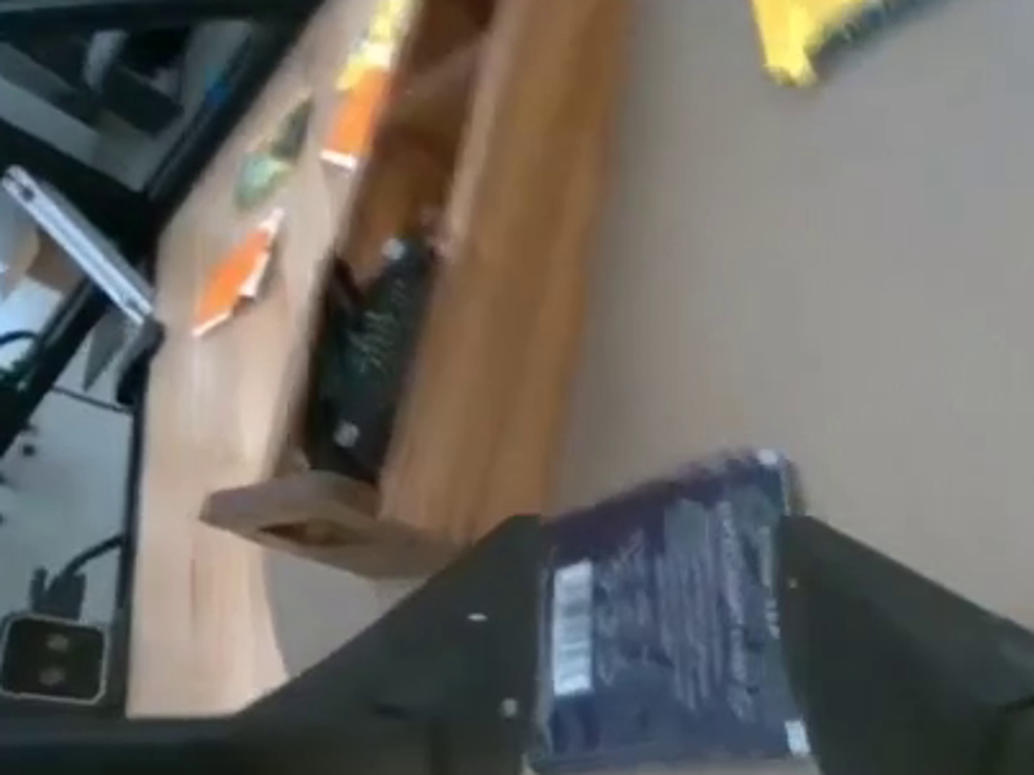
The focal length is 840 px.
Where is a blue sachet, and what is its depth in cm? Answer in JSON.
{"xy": [658, 614], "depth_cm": 18.1}
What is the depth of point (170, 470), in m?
0.45
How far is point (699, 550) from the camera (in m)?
0.18
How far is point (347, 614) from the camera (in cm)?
27.8
